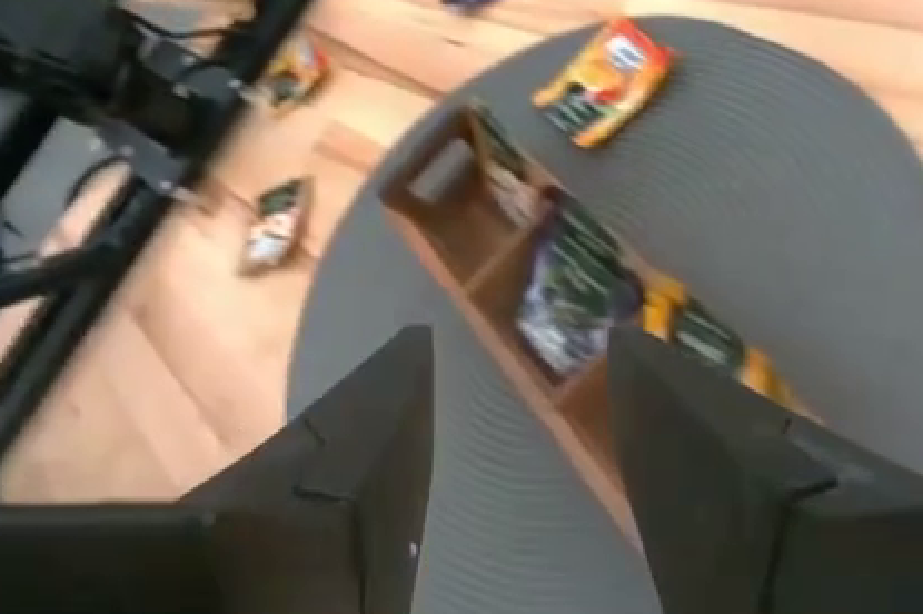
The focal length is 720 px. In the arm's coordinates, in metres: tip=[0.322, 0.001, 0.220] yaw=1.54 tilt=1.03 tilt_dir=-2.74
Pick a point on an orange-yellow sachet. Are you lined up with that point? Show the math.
Orange-yellow sachet: at (606, 81)
Going straight down, the gripper lands at: (834, 534)
Gap right in the image: about -0.061 m
Gap up in the image: about 0.249 m
Image right, in the arm's axes = (cos(yaw), sin(yaw)) = (cos(1.54), sin(1.54)) = (0.031, 1.000)
Image up, in the arm's axes = (-sin(yaw), cos(yaw)) = (-1.000, 0.031)
Move = gap right * image right + gap up * image up = -0.061 * (0.031, 1.000) + 0.249 * (-1.000, 0.031) = (-0.251, -0.053) m
Target = tip + move = (0.322, 0.001) + (-0.251, -0.053) = (0.071, -0.052) m
Length of the move = sqrt((-0.251)^2 + (-0.053)^2) = 0.257 m
Lined up (within 0.02 m)? 0.257 >= 0.02, so no
